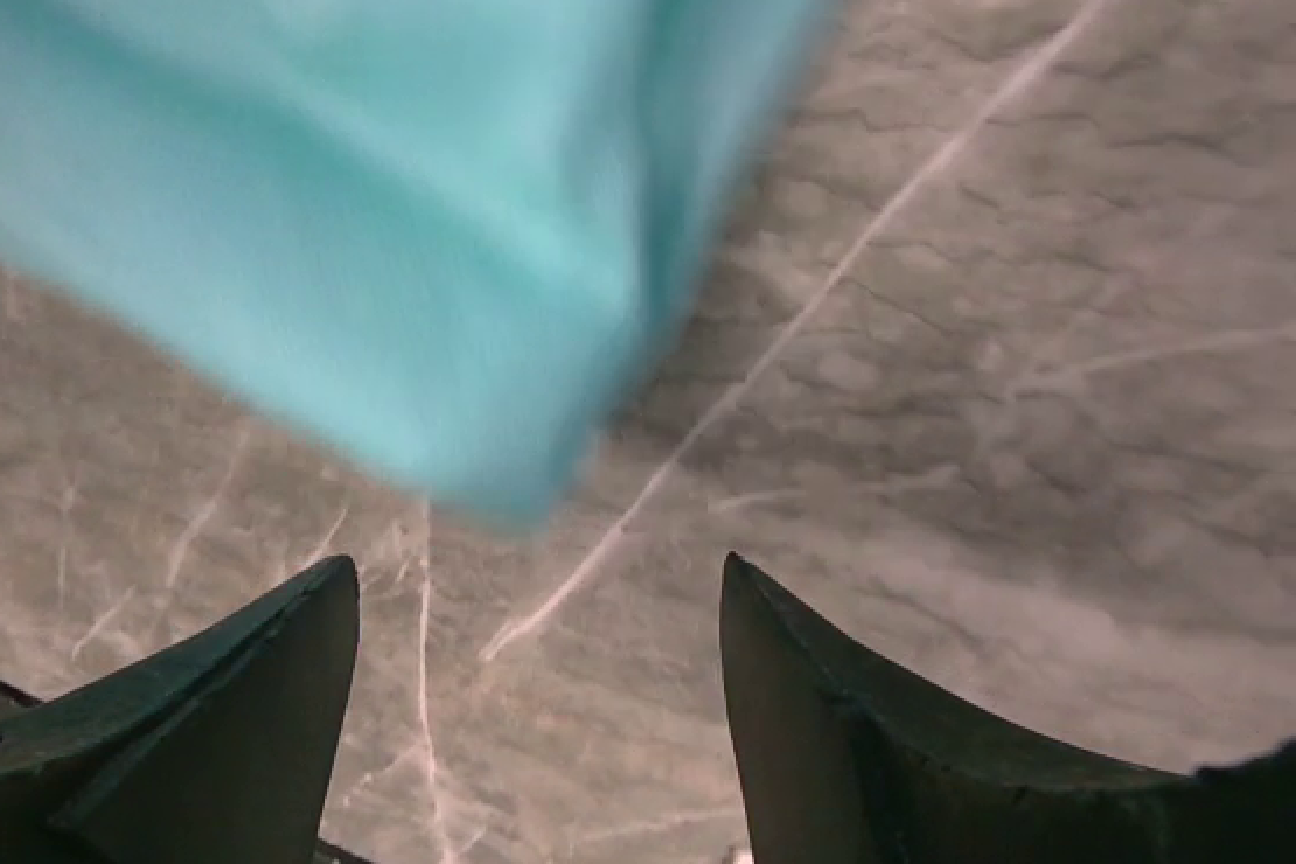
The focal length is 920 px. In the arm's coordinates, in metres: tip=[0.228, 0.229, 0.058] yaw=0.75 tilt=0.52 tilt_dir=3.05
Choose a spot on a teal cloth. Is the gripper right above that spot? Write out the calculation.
Teal cloth: pixel (400, 166)
Spot straight below the gripper: (623, 459)
Gap right in the picture ≈ -0.032 m
Gap up in the picture ≈ 0.060 m
Picture right, in the arm's axes = (cos(yaw), sin(yaw)) = (cos(0.75), sin(0.75)) = (0.732, 0.682)
Picture up, in the arm's axes = (-sin(yaw), cos(yaw)) = (-0.682, 0.732)
Move = gap right × picture right + gap up × picture up = -0.032 × (0.732, 0.682) + 0.060 × (-0.682, 0.732) = (-0.064, 0.022) m
New position = tip + move = (0.228, 0.229) + (-0.064, 0.022) = (0.164, 0.251) m
Length of the move = √((-0.064)² + 0.022²) = 0.068 m
Lined up (within 0.02 m)? 0.068 ≥ 0.02, so no
